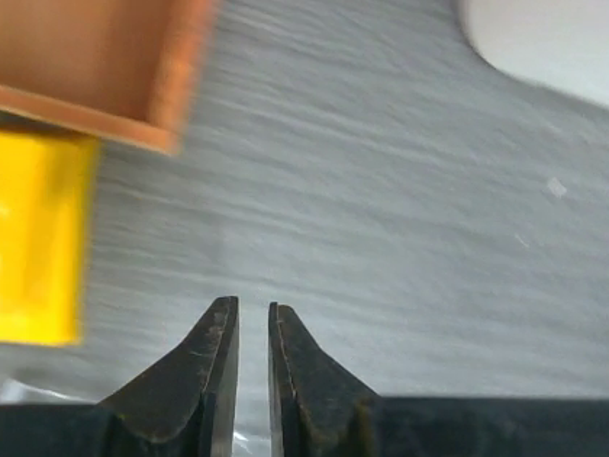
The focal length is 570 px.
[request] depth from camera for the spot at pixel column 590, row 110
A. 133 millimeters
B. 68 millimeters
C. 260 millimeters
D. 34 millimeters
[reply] C
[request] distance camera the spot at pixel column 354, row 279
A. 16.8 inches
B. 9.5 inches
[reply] B
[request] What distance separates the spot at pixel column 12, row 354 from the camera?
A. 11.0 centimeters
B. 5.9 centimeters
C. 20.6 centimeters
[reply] C
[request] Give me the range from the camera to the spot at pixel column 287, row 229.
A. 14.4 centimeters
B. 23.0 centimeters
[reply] B
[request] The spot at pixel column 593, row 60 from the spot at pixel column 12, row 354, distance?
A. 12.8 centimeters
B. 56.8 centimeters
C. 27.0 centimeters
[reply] C
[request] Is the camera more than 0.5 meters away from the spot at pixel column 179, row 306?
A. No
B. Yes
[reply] A
